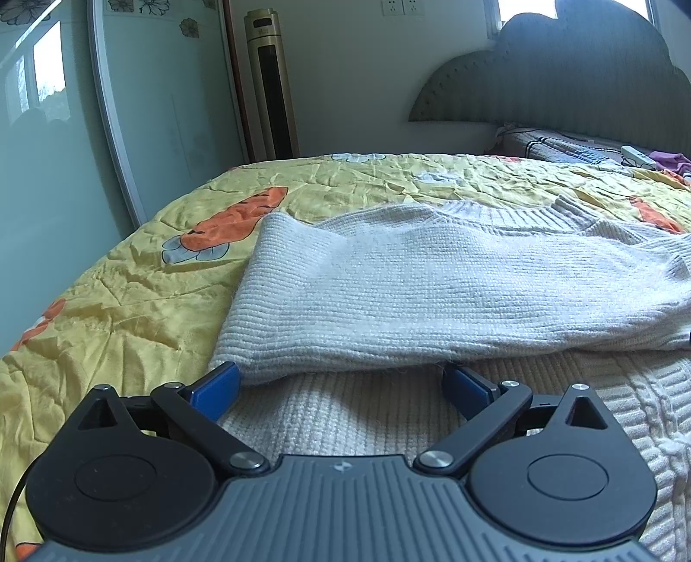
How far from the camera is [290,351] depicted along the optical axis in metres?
0.142

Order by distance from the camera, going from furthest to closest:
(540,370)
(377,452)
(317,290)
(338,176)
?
1. (338,176)
2. (317,290)
3. (540,370)
4. (377,452)

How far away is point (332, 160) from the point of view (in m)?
0.584

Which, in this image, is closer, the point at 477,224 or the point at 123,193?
the point at 477,224

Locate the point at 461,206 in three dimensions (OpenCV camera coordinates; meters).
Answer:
(0.125, -0.085, 0.315)

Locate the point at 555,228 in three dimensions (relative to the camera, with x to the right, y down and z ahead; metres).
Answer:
(0.207, -0.058, 0.262)

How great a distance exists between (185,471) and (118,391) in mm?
152

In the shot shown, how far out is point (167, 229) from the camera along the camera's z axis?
366 millimetres

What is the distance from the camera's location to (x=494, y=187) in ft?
1.268

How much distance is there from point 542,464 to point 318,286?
0.528 feet

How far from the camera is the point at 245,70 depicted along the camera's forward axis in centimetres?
114.6

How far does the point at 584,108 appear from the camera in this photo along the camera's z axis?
3.226 feet

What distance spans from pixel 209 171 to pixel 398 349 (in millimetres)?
1162

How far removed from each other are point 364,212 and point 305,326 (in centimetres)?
18.2

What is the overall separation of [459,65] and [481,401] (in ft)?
4.569

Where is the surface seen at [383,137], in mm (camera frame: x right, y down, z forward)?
(173, -635, 1255)

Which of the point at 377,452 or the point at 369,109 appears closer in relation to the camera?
the point at 377,452

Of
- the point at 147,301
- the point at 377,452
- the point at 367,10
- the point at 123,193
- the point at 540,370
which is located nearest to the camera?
the point at 377,452

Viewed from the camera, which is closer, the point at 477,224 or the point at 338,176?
the point at 477,224

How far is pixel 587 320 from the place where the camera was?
136 mm

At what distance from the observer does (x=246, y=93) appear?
1.205 m

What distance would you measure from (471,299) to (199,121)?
45.88 inches

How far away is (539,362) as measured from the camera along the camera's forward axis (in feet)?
0.468
